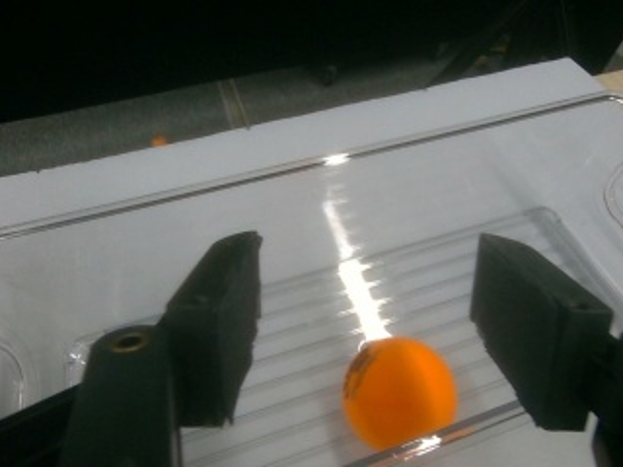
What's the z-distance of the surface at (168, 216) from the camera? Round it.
15 cm

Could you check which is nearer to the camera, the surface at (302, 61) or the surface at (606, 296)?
The surface at (606, 296)

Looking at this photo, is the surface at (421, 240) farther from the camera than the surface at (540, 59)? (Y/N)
N

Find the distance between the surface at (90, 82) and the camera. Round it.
117 cm

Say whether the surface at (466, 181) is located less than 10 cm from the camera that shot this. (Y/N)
N

